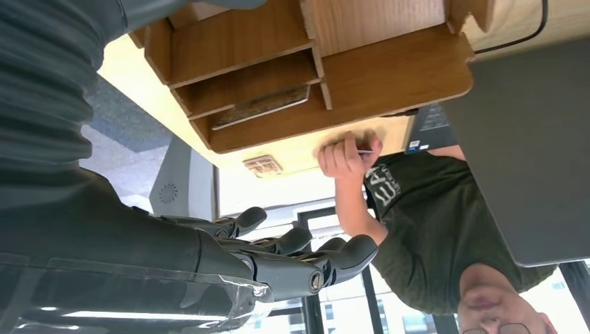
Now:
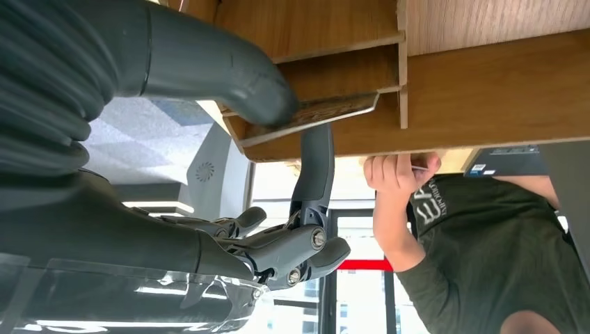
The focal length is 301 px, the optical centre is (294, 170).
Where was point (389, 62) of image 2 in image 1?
[310, 62]
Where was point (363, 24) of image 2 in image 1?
[285, 37]
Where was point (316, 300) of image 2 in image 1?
[300, 304]
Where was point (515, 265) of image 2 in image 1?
[463, 226]
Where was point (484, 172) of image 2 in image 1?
[420, 147]
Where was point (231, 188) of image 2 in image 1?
[197, 206]
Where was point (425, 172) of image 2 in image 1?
[371, 154]
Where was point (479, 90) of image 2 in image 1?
[379, 74]
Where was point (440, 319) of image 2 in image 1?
[411, 289]
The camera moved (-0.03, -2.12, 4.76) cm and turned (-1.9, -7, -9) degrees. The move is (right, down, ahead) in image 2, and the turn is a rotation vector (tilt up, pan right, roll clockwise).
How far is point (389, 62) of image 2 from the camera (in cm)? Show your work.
Match in image 1: (310, 62)
Lens distortion: small
With the camera's turn undone = (310, 62) rotated by (1.9, 7, 9) degrees = (366, 55)
Shift in x = 366 - 389 = -23 px
Pixels from centre = 366 - 294 = 72 px
Depth = (focal length * move right - pixels from centre * move ahead) / shift = (301 * (-0.03) - 72 * 4.76) / (-23) = (-9.03 - 342.72) / (-23) = -351.75 / (-23) = 15.3 cm
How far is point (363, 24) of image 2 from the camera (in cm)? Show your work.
Match in image 1: (285, 37)
Lens distortion: small
With the camera's turn undone = (285, 37) rotated by (1.9, 7, 9) degrees = (344, 27)
Shift in x = 344 - 363 = -19 px
Pixels from centre = 344 - 294 = 50 px
Depth = (focal length * move right - pixels from centre * move ahead) / shift = (301 * (-0.03) - 50 * 4.76) / (-19) = (-9.03 - 238) / (-19) = -247.03 / (-19) = 13.0 cm
